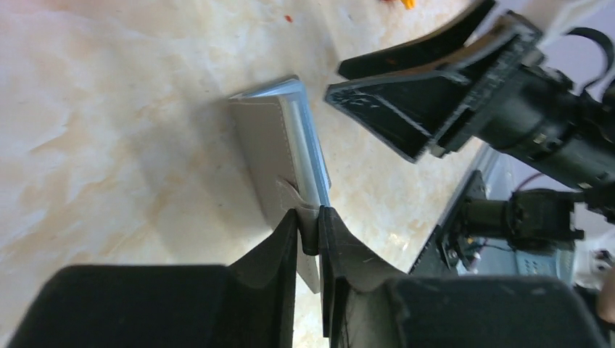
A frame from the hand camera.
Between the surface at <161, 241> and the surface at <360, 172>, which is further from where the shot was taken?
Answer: The surface at <360, 172>
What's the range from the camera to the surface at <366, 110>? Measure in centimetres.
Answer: Approximately 22.4cm
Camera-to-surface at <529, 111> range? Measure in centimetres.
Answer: Approximately 20.2cm
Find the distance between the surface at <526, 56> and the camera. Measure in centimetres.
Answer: Approximately 17.1cm
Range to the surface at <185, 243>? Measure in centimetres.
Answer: Approximately 19.6cm
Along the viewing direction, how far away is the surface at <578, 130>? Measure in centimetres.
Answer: Approximately 20.5cm
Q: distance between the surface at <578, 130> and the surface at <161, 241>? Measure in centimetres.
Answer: Approximately 27.6cm
